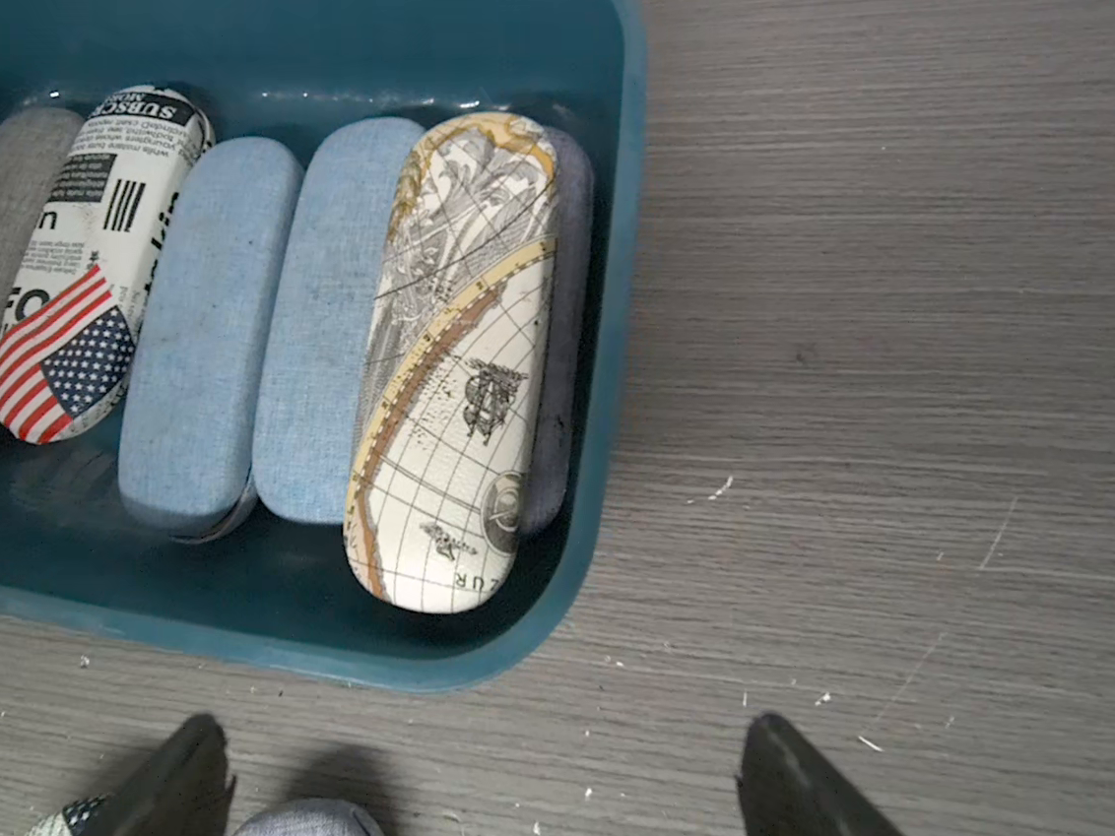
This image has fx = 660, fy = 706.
Prompt: Would a sleeve tailored to the dark teal storage box at (329,32) be too loose on the light blue case at (185,458)?
(a) no (b) yes
Response: (b) yes

Prompt: In a largest-first ranking, would it be wrong to place the light blue case at (185,458) behind the dark teal storage box at (329,32)?
(a) no (b) yes
Response: (a) no

